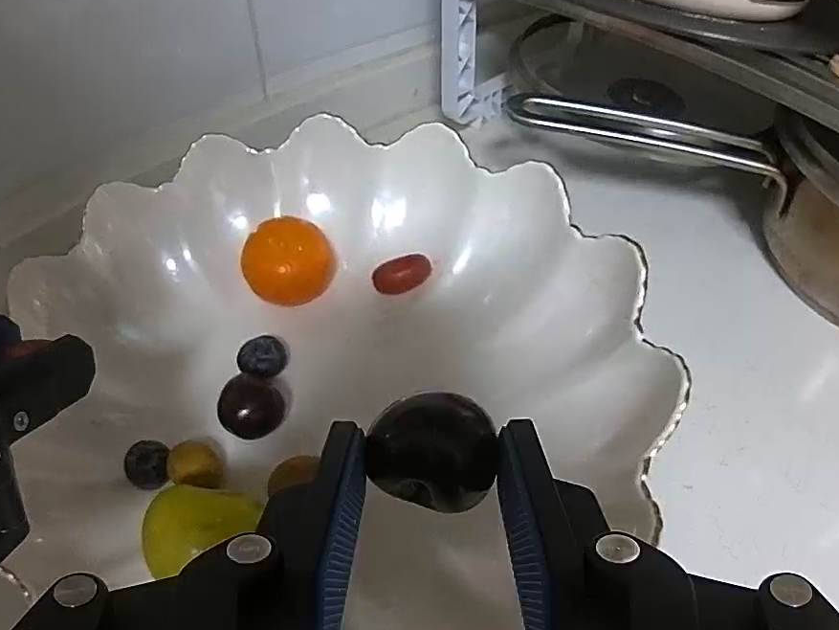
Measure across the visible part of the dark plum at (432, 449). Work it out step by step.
Physical size ≈ 2.5 cm
Edges: (419, 505), (447, 393)
Size in pixels = sqrt((447 - 419)^2 + (505 - 393)^2) = 115 px
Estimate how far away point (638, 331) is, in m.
0.211
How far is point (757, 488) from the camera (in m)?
0.221
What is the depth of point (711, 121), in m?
0.370
